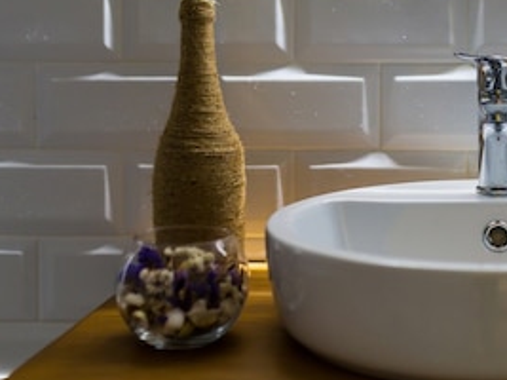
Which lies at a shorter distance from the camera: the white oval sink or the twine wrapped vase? The white oval sink
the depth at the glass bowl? 1.59 m
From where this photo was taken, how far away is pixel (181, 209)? 1.77 m
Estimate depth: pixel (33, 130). 1.93 m
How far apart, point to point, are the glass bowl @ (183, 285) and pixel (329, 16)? 0.43 m
